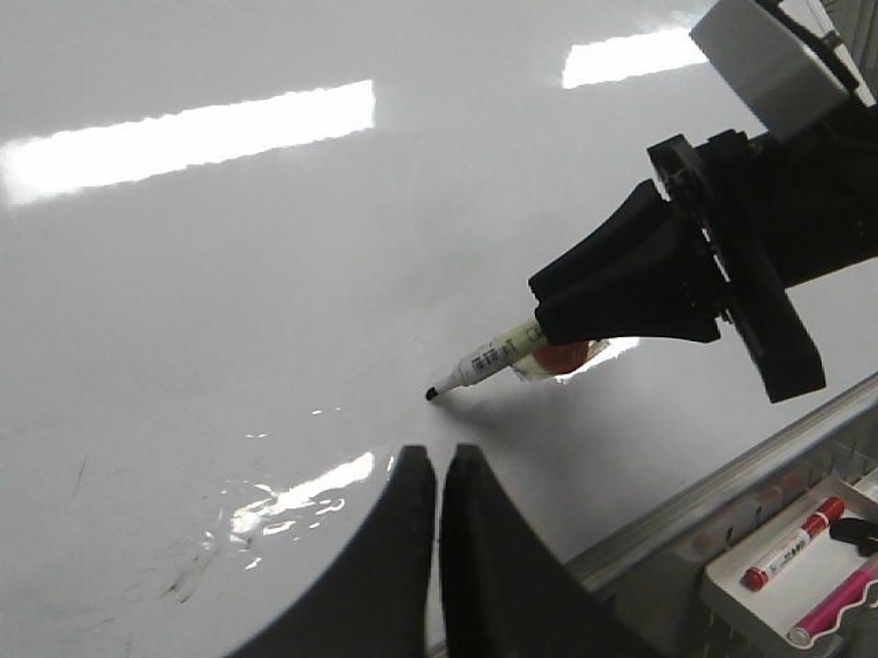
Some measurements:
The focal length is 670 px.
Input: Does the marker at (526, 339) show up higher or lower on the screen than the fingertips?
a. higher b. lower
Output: a.
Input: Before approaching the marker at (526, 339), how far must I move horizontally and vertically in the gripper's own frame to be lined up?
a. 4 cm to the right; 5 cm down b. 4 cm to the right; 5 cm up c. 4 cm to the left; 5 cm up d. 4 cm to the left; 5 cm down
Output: a.
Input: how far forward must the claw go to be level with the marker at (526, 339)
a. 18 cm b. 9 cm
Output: a.
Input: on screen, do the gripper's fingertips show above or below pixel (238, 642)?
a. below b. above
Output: b.
